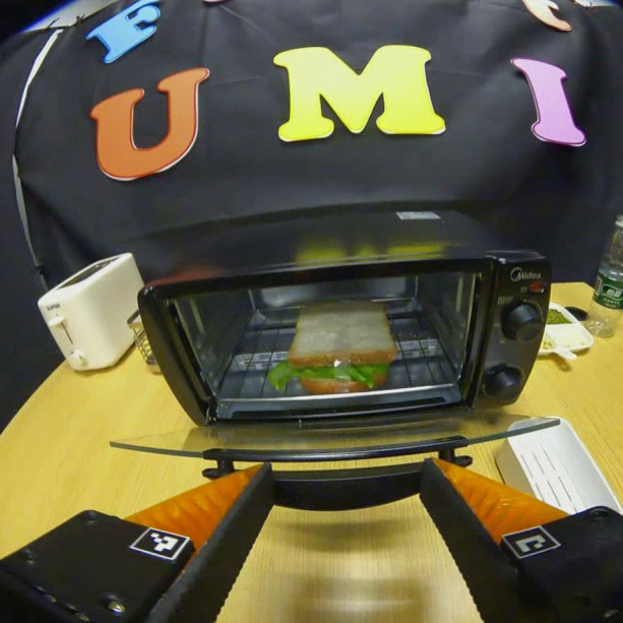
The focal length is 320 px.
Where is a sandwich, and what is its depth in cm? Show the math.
Location: (343, 344)
Opposite edges: (290, 348), (395, 348)
Apparent size = 395 - 290 = 105 px
Actual size ≈ 9.7 cm
Distance = focal length * actual size / apparent size = 320 * 9.7 / 105 = 29.6 cm
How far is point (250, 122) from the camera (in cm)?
49.5
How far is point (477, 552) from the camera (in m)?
0.07
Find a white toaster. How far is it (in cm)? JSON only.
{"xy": [90, 303], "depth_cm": 36.6}
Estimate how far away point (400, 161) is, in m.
0.55
